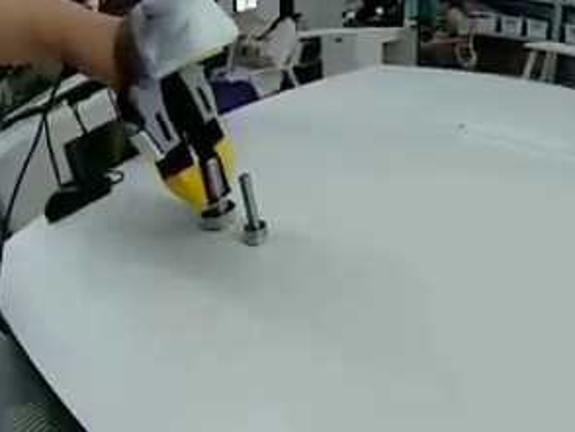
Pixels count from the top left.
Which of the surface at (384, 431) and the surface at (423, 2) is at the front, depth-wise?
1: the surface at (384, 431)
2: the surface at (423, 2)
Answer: 1
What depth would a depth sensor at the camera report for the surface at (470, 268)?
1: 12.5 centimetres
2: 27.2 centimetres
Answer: 2
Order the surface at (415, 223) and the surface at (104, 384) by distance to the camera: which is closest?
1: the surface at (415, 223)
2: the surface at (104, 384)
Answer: 2
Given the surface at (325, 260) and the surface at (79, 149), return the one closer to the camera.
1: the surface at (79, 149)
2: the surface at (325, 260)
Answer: 2
